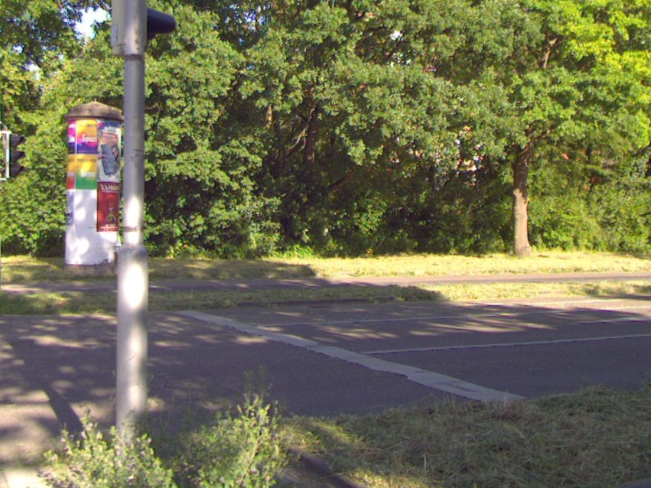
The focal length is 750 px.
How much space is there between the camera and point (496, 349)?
947cm

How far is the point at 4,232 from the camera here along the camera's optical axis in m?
25.0

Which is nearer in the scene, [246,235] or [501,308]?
[501,308]

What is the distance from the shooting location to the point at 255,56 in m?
21.8

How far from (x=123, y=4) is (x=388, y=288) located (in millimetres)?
13956

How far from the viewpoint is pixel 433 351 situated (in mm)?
9144

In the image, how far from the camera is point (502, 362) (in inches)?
329

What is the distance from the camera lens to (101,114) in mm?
18250

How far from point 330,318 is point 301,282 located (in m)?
5.59

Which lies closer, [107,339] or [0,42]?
[107,339]

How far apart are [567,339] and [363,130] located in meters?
12.0

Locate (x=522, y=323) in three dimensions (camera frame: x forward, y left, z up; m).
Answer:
(12.21, -3.00, -1.16)

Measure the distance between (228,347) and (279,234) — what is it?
17255 millimetres

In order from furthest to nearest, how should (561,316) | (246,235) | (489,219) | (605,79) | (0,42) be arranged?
(489,219)
(0,42)
(246,235)
(605,79)
(561,316)

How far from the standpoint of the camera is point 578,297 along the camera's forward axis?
1685 centimetres

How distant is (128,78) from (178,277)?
593 inches

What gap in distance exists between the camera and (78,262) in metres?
18.3

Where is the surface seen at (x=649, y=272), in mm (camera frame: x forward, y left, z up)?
(22920, -9092, -767)

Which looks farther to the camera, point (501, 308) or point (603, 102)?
point (603, 102)

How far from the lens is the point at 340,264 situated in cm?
2206

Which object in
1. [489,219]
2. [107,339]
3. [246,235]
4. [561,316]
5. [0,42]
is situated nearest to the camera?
[107,339]

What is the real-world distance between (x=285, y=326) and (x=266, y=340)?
1.62 metres

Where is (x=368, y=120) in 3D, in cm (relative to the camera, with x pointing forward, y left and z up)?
(2137, -116, 333)
